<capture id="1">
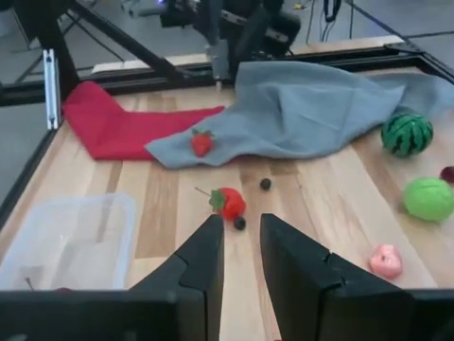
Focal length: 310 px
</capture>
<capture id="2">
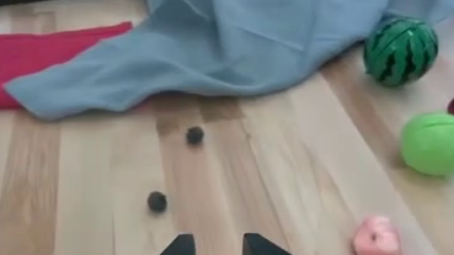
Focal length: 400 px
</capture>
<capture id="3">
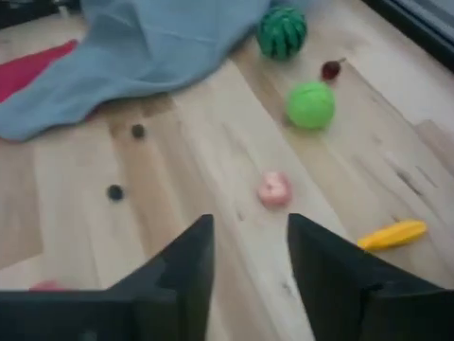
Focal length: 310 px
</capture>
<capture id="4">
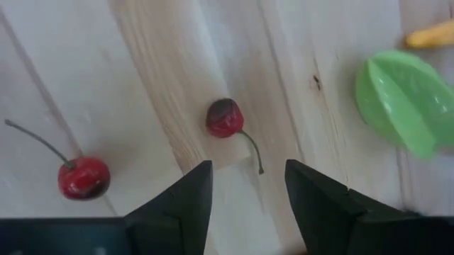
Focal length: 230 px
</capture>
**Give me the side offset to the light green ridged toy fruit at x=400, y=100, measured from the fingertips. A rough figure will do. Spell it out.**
right ninety-two millimetres

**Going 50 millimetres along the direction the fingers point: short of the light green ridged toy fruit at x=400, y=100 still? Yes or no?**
no

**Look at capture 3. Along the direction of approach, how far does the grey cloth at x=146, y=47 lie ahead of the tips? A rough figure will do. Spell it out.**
three hundred thirty-five millimetres

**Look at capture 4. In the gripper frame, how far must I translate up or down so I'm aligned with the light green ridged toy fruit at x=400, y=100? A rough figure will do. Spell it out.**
up twenty-four millimetres

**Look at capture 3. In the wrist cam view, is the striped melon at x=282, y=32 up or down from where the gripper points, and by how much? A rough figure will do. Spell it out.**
up eighty-two millimetres

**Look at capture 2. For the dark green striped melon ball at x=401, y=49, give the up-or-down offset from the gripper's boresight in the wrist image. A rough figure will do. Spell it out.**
up forty millimetres

